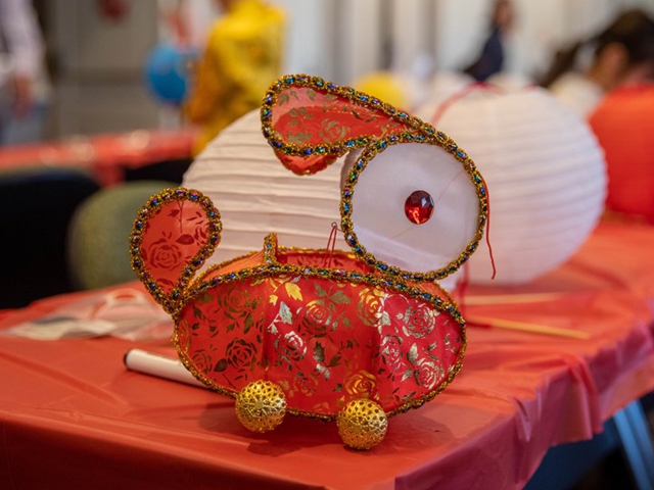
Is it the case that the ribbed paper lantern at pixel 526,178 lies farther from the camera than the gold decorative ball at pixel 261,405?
Yes
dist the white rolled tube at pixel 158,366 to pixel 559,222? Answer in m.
Estimated: 0.56 metres.
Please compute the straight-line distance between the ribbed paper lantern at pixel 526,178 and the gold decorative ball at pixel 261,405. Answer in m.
Around 0.58 metres, point to point.
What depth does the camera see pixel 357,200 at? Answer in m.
Estimated at 1.22 metres.
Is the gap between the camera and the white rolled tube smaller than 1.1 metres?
No
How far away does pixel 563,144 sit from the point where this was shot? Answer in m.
Close to 1.72 metres.
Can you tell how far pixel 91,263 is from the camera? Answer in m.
Close to 1.91 metres.
